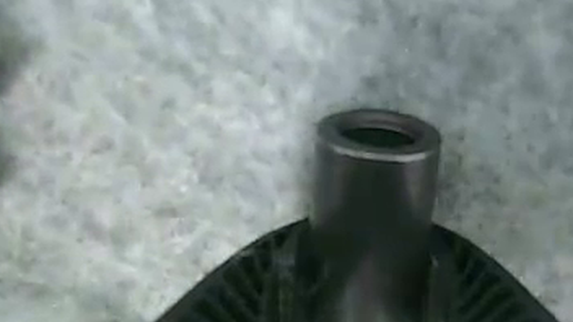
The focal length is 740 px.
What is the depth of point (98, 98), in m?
0.115
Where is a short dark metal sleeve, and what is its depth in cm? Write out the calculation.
Location: (371, 199)
Opposite edges: (310, 230), (429, 237)
Size in pixels = √((429 − 310)² + (237 − 230)²) = 119 px
True size ≈ 1.7 cm
Distance = focal length × true size ÷ size in pixels = 740 × 1.7 ÷ 119 = 10.6 cm
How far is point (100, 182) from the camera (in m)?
0.120
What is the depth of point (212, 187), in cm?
12.0
